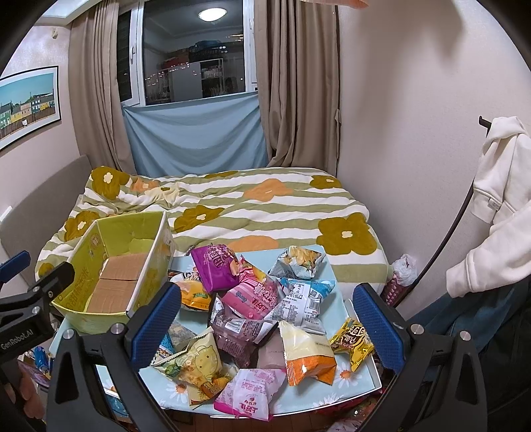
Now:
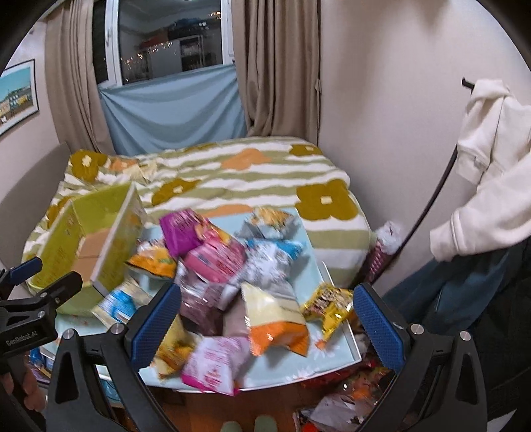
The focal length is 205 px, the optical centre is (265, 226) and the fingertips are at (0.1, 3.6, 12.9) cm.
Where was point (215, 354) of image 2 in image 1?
[252, 384]
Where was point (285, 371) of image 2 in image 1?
[312, 398]
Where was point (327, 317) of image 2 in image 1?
[355, 351]
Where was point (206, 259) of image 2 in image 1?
[243, 296]
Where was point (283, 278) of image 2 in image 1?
[315, 315]
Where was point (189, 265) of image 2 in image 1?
[225, 301]
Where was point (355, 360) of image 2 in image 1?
[375, 388]
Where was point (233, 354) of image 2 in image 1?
[269, 384]
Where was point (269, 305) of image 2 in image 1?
[305, 341]
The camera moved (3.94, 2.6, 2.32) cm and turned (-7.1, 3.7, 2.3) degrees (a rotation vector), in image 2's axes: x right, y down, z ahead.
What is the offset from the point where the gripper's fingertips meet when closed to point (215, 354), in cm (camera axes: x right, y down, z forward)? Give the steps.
Match in image 1: (252, 384)
Lens distortion: too large to triangulate
Depth by eye ~ 21.8 cm
Right of the camera ~ -6.4 cm
Down from the camera ~ 16.2 cm
Offset = (right, down, depth) - fingertips = (-6.4, 16.2, 21.8) - (0.1, 3.6, 12.9) = (-6.5, 12.6, 8.9) cm
Between the fingers? no
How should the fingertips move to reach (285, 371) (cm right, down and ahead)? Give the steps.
Match in image 1: (312, 398)
Lens distortion: too large to triangulate
Depth by eye ~ 24.4 cm
Right of the camera ~ 3.0 cm
Down from the camera ~ 21.2 cm
Offset = (right, down, depth) - fingertips = (3.0, 21.2, 24.4) - (0.1, 3.6, 12.9) = (2.9, 17.6, 11.5) cm
Between the fingers? no
